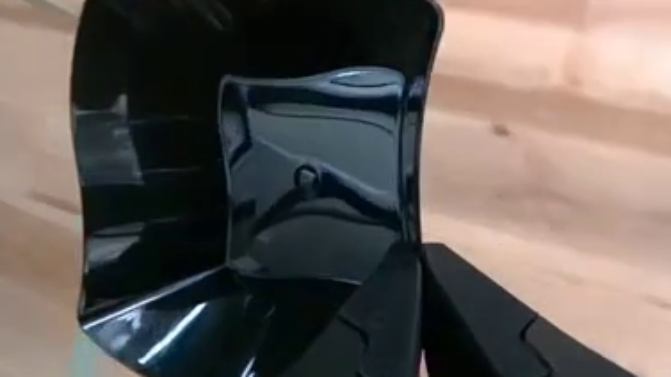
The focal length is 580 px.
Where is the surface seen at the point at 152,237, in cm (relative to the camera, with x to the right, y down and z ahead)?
(-4.5, 1.2, 14.4)

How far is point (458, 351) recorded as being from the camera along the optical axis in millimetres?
75

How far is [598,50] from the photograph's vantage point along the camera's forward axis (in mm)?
225

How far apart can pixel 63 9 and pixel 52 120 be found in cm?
6.1

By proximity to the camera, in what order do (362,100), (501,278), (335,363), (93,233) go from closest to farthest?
1. (335,363)
2. (362,100)
3. (93,233)
4. (501,278)

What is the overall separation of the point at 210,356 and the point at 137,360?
18 mm

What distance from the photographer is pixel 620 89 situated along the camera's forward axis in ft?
0.724

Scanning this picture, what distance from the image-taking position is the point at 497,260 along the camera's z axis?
9.12 inches

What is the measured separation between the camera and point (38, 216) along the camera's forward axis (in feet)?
1.017

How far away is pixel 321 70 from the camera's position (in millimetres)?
128

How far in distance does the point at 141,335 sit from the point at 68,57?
0.223 metres

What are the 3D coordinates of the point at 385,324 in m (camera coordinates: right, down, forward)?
(0.006, 0.017, 0.072)

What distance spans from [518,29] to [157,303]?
0.179 meters

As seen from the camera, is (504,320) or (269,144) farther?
(269,144)

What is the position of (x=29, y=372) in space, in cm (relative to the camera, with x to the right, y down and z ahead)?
(-15.4, 9.3, 30.3)

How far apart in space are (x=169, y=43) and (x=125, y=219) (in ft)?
0.146

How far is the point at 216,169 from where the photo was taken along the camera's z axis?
0.455 feet

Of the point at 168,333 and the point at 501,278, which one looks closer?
the point at 168,333

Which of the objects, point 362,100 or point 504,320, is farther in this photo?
point 362,100

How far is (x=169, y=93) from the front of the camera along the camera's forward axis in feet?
0.458

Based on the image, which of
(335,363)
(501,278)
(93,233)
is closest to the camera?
(335,363)

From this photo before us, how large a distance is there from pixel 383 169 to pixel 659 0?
16.5 centimetres

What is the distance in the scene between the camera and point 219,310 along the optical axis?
13.9 centimetres
